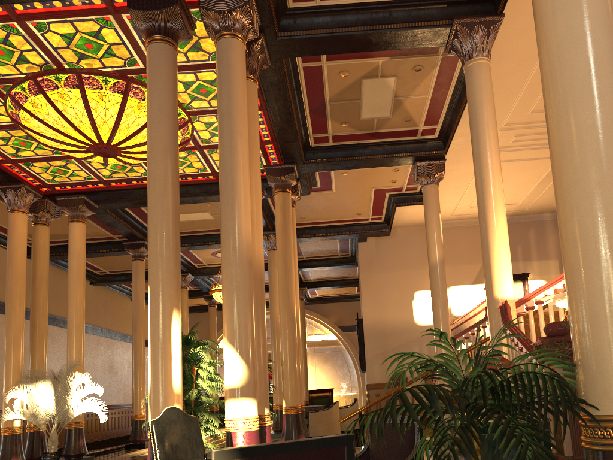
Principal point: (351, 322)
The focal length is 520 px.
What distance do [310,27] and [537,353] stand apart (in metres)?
5.31

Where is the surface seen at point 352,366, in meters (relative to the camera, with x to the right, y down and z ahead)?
(0.32, 2.29, 27.39)

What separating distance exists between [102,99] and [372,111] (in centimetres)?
453

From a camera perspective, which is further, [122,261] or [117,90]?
[122,261]

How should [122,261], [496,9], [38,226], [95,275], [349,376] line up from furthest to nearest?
[349,376] > [95,275] > [122,261] > [38,226] > [496,9]

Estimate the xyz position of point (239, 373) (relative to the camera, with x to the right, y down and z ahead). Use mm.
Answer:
(-1154, 543, 5579)

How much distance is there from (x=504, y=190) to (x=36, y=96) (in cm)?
1110

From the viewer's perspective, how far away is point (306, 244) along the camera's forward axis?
57.9 feet

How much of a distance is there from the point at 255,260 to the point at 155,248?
1282 millimetres

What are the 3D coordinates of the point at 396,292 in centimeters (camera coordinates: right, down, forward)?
(155, -96, 1660)

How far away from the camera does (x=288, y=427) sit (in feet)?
33.4

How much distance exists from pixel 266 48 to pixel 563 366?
6.55 metres

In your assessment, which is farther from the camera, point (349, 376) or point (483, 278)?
point (349, 376)

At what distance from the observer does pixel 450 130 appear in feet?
33.3

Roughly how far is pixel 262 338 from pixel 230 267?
3.79 ft

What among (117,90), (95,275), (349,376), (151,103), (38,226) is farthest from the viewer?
(349,376)

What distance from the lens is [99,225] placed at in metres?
14.5

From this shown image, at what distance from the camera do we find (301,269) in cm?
1980

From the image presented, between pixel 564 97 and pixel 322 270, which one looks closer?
pixel 564 97

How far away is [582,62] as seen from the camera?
2.34 metres

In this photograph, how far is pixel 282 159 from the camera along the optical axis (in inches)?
421

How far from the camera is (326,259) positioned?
1962 centimetres

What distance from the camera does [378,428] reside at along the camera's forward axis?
7.06ft
